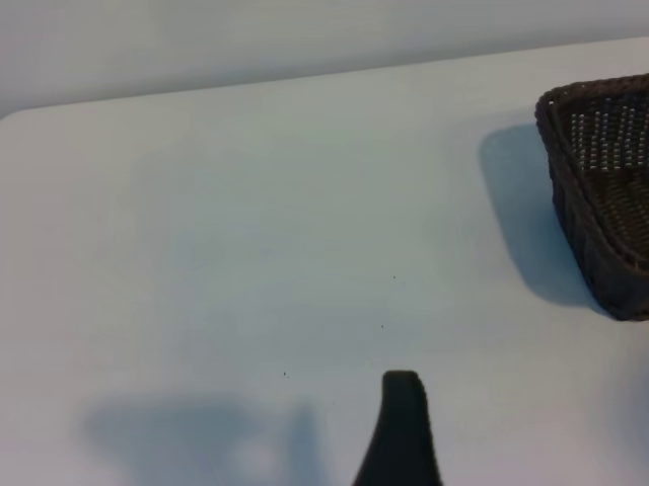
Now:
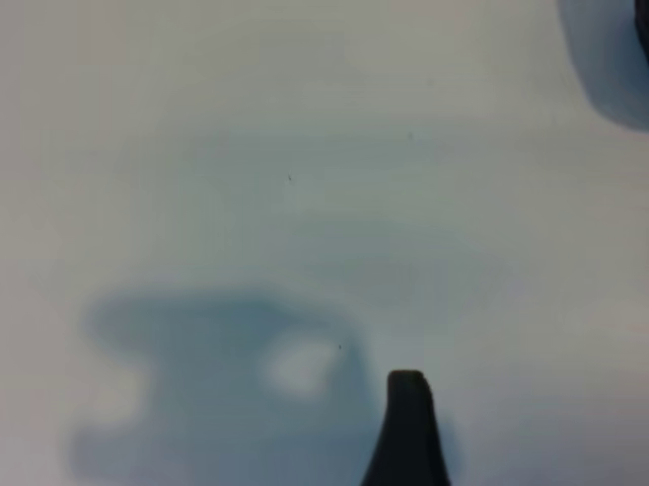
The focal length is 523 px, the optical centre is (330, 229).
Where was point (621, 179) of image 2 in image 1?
[547, 331]
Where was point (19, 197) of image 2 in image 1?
[65, 390]
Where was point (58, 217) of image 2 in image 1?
[98, 405]
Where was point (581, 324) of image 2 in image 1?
[527, 462]
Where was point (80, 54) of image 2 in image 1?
[108, 257]
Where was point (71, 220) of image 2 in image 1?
[108, 406]
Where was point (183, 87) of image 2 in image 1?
[193, 279]
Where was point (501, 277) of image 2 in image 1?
[460, 426]
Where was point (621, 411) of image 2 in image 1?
out of view
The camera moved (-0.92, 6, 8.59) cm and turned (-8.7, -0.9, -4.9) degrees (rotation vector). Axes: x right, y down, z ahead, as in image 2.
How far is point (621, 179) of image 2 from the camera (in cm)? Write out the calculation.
Same point in image 1: (547, 331)
Lens distortion: small
Corrected for the turn = (547, 331) rotated by (8.7, 0.9, 4.9) degrees = (546, 269)
Disparity in y = 269 − 179 = 90 px
Pixels from centre = 269 − 229 = 40 px
Depth = (focal length × move down − pixels from centre × move ahead) / disparity = (523 × 6 − 40 × 8.59) / 90 = (3138 − 343.6) / 90 = 2794.4 / 90 = 31.0 cm
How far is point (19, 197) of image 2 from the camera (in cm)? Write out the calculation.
Same point in image 1: (65, 390)
Lens distortion: small
Corrected for the turn = (65, 390) rotated by (8.7, 0.9, 4.9) degrees = (74, 284)
Disparity in y = 284 − 197 = 87 px
Pixels from centre = 284 − 229 = 55 px
Depth = (focal length × move down − pixels from centre × move ahead) / disparity = (523 × 6 − 55 × 8.59) / 87 = (3138 − 472.45) / 87 = 2665.55 / 87 = 30.6 cm
